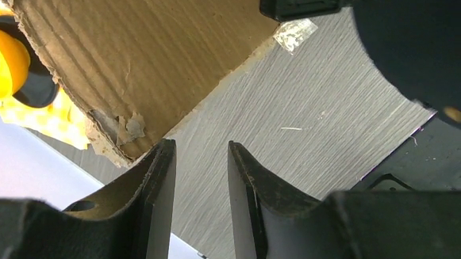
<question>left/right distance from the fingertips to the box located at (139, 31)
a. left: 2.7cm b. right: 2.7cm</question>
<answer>a</answer>
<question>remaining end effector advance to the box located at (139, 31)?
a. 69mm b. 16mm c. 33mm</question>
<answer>c</answer>
